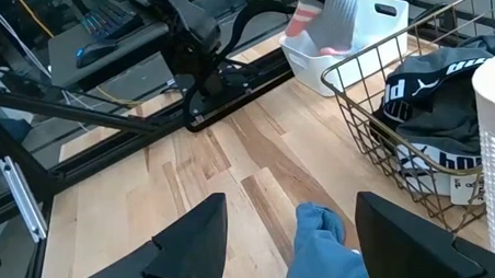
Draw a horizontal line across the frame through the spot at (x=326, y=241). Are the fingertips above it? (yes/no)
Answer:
Yes.
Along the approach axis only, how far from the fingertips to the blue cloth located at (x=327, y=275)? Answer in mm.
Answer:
I'd say 163mm.
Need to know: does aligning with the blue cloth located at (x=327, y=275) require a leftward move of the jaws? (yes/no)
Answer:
no
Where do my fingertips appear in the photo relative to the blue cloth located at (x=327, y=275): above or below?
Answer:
In the photo, the fingertips are above the blue cloth located at (x=327, y=275).
